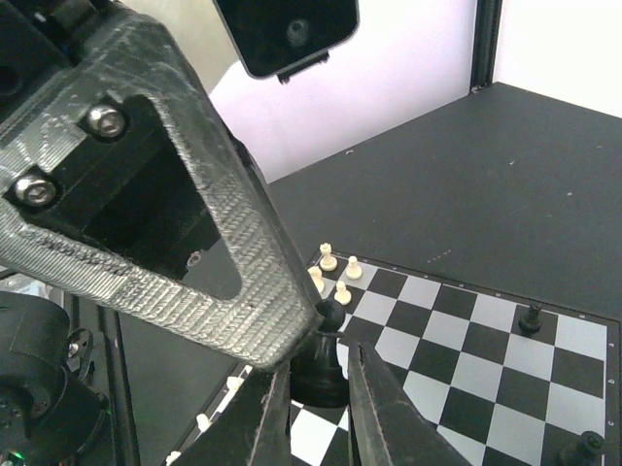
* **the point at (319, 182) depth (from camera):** 55.3 centimetres
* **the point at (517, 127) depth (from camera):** 56.2 centimetres
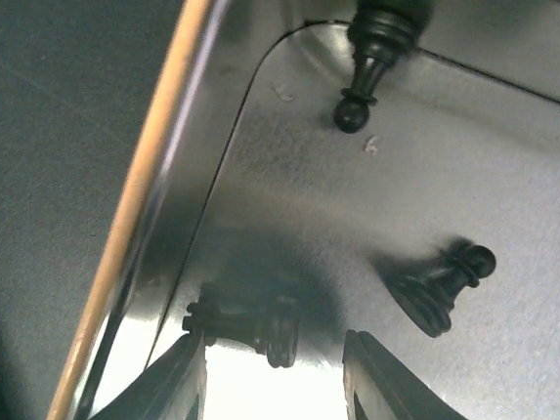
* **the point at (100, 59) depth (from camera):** 10.1 centimetres
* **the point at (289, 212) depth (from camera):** 10.0 centimetres
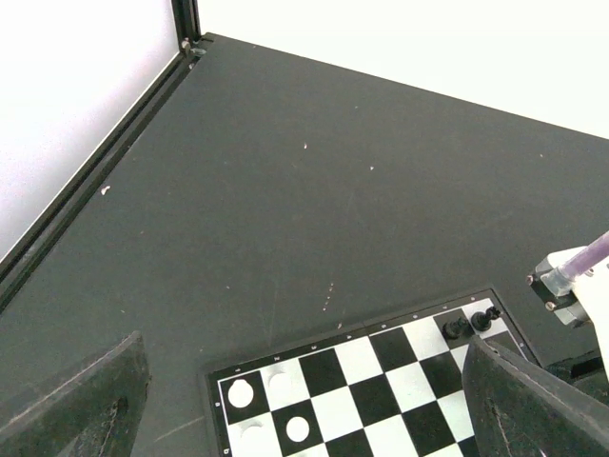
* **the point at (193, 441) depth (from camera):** 27.0 centimetres
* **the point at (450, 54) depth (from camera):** 53.9 centimetres
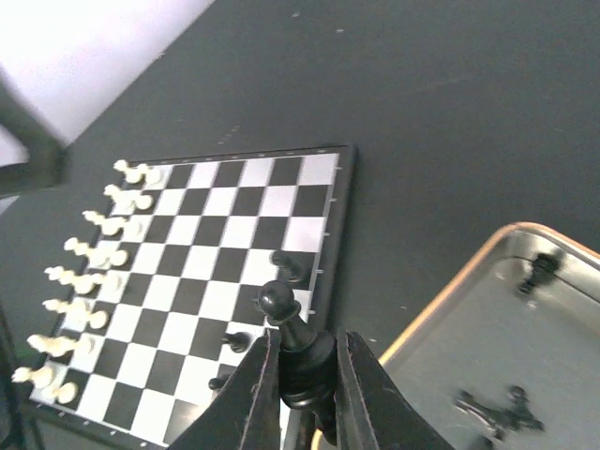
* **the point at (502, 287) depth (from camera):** 24.1 centimetres
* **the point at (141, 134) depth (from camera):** 48.8 centimetres
